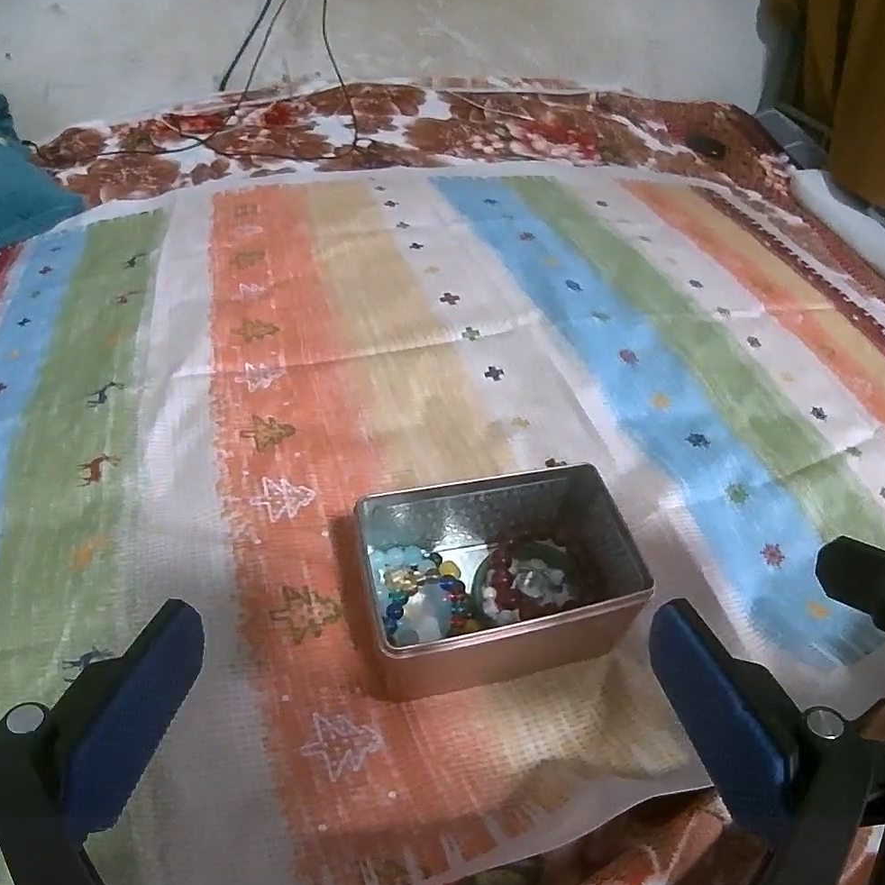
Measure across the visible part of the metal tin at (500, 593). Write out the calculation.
Physical size ≈ 10.9 cm
Edges: (479, 479), (516, 676)
Size in pixels = √((516 − 479)² + (676 − 479)²) = 200 px
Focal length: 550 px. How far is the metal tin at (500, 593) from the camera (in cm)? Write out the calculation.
Distance from the camera = focal length × physical size / size in pixels = 550 × 10.9 / 200 = 30.0 cm
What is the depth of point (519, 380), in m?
0.45
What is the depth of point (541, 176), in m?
0.80
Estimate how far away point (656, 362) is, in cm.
48.8
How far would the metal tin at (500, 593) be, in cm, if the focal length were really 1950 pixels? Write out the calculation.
Distance from the camera = focal length × physical size / size in pixels = 1950 × 10.9 / 200 = 106.3 cm
